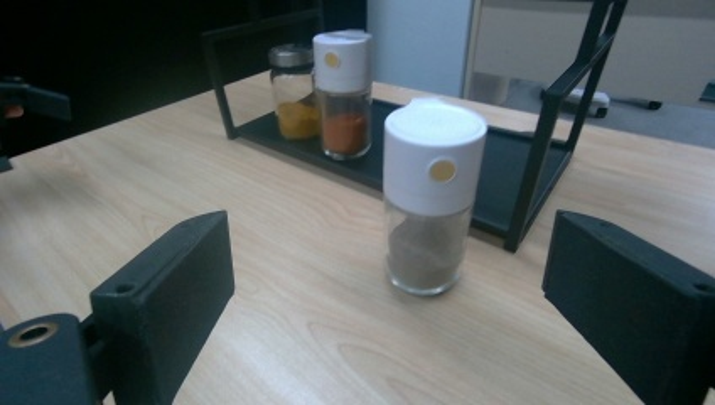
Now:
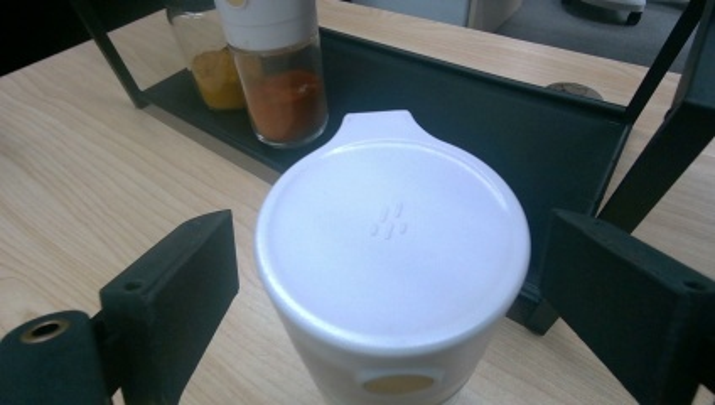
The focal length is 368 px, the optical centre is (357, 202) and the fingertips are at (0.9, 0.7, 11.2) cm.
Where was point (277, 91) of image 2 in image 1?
[343, 119]
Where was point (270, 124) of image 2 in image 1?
[335, 140]
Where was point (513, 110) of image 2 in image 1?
[499, 143]
